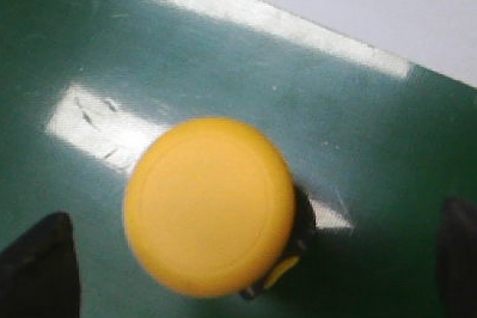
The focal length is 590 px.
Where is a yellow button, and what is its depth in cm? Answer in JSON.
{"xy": [211, 191], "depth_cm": 12.7}
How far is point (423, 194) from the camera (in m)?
0.192
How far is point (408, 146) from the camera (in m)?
0.197
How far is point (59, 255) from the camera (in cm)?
10.2
